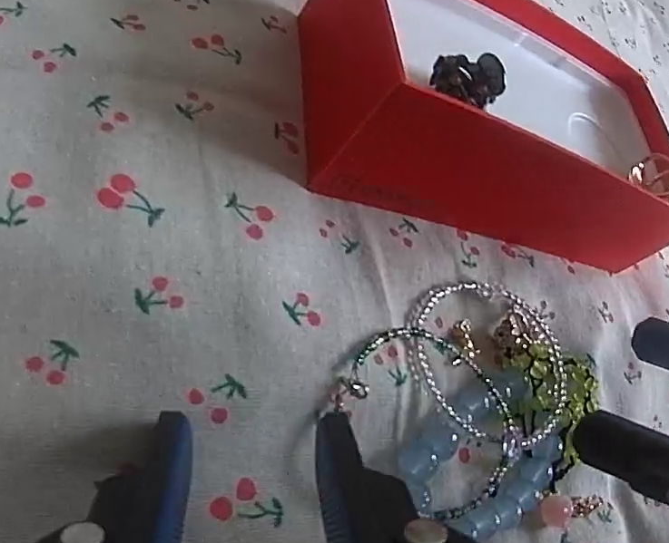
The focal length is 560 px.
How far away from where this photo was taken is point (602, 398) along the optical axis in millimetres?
207

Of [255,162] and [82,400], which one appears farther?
[255,162]

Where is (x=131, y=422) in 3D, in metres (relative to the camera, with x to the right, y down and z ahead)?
(-0.046, 0.035, 0.120)

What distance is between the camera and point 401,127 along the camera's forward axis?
155 millimetres

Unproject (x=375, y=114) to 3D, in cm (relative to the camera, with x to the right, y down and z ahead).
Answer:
(1.2, -4.3, 14.9)

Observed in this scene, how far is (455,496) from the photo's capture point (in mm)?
156

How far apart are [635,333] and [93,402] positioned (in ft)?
0.662

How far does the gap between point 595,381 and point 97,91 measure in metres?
0.206

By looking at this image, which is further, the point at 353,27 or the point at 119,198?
the point at 353,27

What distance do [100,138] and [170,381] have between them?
2.80 inches

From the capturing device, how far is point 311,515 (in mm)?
133

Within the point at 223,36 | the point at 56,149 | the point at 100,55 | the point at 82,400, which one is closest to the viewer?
the point at 82,400

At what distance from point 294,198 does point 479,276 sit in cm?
7.7

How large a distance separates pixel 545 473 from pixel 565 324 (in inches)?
2.57

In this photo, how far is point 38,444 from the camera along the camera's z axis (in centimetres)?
10.7

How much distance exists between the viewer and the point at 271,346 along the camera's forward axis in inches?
5.73

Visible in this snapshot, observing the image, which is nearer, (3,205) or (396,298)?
(3,205)

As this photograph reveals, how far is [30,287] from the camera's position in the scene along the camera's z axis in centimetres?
12.0

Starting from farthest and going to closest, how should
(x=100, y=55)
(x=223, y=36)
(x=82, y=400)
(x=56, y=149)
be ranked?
(x=223, y=36) > (x=100, y=55) > (x=56, y=149) > (x=82, y=400)

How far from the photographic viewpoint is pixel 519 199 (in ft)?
0.630

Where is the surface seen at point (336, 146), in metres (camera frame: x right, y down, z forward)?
(0.001, -0.038, 0.167)

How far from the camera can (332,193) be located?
183 millimetres

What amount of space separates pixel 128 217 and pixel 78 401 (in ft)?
0.164
